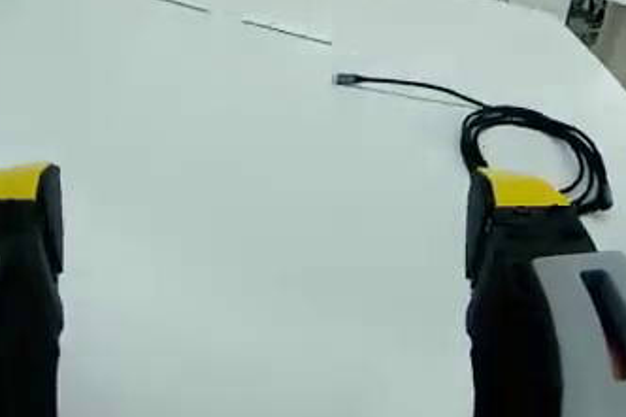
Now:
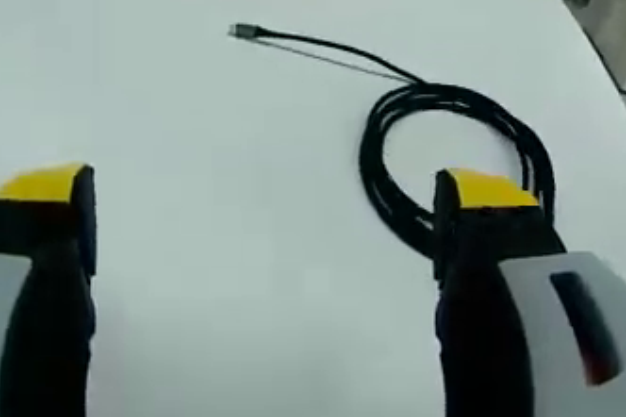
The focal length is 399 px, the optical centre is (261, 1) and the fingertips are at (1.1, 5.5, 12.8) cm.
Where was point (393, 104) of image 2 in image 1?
[472, 124]
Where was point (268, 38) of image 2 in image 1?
[366, 83]
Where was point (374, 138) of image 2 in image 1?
[473, 158]
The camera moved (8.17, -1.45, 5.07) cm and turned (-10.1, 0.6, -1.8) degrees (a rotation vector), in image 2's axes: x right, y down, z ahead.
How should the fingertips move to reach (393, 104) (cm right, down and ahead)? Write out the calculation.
Match in image 1: (472, 124)
Lens distortion: too large to triangulate
Depth ~ 25.5 cm
Right of the camera ~ 8.9 cm
Down from the camera ~ 7.0 cm
Offset = (right, down, depth) - fingertips = (8.9, 7.0, 25.5) - (1.1, 5.5, 12.8) = (7.8, 1.5, 12.7) cm
Would closing now pinch that exact spot? no
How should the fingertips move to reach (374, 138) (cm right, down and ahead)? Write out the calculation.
Match in image 1: (473, 158)
Lens distortion: too large to triangulate
Depth ~ 22.4 cm
Right of the camera ~ 6.8 cm
Down from the camera ~ 8.3 cm
Offset = (right, down, depth) - fingertips = (6.8, 8.3, 22.4) - (1.1, 5.5, 12.8) = (5.7, 2.8, 9.6) cm
Would closing now pinch that exact spot? no
